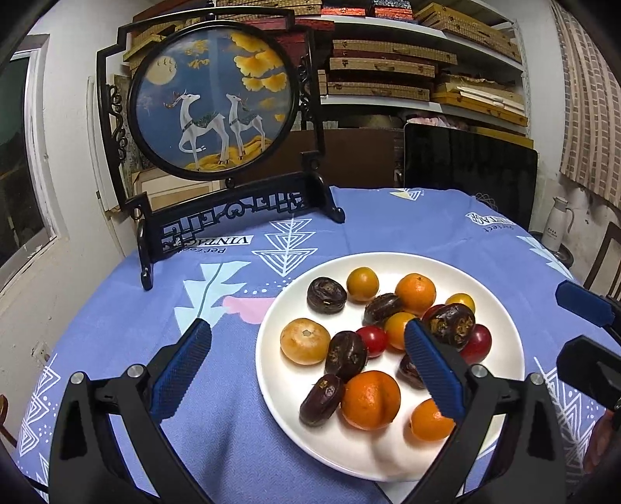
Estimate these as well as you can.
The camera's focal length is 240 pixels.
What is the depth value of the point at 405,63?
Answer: 805mm
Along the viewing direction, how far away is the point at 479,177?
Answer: 973mm
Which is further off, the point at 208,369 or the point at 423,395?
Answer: The point at 208,369
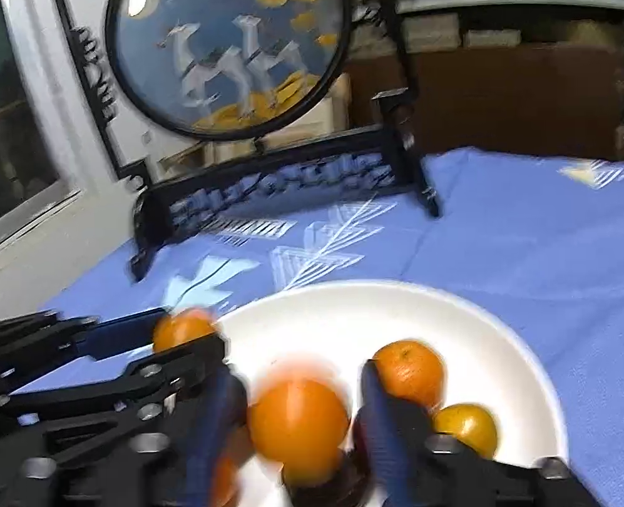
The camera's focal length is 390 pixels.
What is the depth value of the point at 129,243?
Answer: 569mm
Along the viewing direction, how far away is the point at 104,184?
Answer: 1274mm
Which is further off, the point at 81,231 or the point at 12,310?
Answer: The point at 81,231
